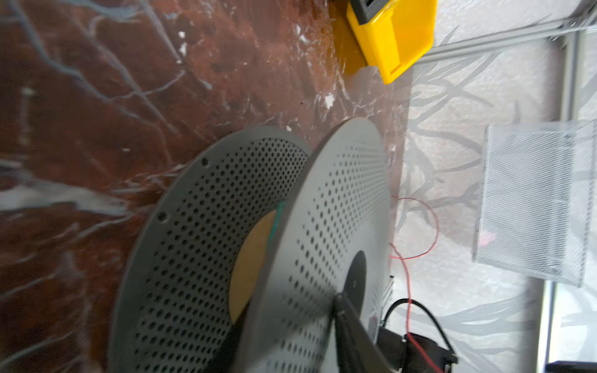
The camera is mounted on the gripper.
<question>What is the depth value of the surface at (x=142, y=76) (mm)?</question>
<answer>Roughly 84 mm.</answer>
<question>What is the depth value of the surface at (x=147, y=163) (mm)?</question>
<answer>Roughly 88 mm.</answer>
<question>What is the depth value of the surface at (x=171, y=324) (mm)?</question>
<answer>Roughly 95 mm.</answer>
